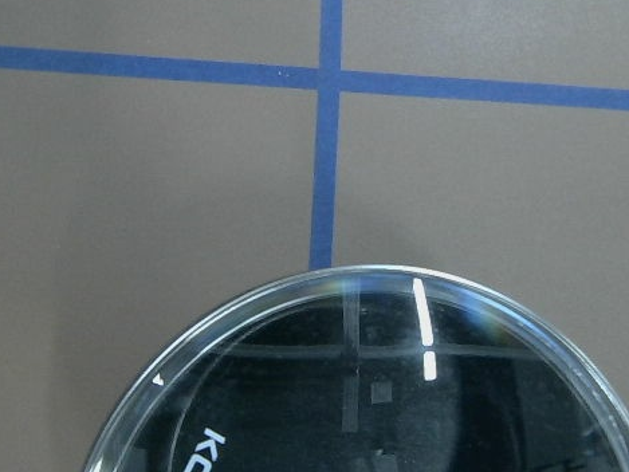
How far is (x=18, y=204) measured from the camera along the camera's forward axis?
274 mm

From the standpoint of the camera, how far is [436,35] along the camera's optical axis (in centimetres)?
28.8

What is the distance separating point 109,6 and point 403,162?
149 mm

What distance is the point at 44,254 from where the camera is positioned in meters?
0.273

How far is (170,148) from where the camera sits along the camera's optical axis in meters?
0.279

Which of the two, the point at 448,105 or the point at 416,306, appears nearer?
the point at 416,306

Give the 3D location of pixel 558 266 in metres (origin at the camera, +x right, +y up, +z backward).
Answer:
(0.112, -0.014, -0.279)

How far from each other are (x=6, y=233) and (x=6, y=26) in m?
0.092

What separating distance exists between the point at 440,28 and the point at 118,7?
0.146 metres

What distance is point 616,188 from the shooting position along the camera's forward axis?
0.284 metres

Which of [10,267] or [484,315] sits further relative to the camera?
[10,267]

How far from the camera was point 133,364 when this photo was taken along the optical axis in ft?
0.884

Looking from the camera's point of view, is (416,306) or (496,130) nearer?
(416,306)

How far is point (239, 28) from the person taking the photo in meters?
0.285

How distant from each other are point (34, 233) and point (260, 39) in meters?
0.130

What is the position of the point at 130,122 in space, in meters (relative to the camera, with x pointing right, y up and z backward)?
(-0.081, 0.050, -0.279)

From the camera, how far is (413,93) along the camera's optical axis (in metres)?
0.285

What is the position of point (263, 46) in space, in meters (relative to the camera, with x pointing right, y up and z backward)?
(-0.023, 0.086, -0.285)

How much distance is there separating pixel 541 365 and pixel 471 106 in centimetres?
12.5

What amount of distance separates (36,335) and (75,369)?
22mm

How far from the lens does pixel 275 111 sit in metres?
0.282
